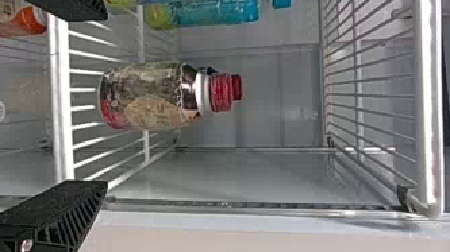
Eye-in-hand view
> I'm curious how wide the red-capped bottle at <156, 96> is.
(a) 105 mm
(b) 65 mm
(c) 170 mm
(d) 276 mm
(b) 65 mm
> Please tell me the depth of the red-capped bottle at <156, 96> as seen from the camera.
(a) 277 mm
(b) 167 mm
(a) 277 mm
